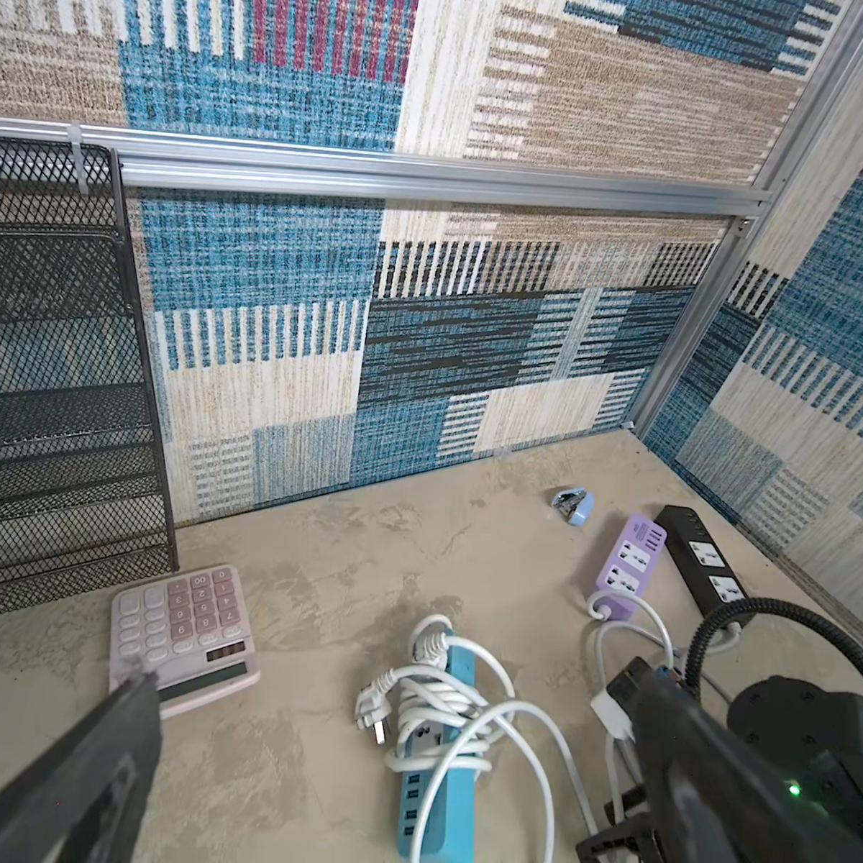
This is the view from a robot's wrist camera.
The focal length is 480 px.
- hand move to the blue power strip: 4.2 centimeters right, 32.2 centimeters down and 12.4 centimeters forward
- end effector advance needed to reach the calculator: 26.8 centimeters
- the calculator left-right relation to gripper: Left
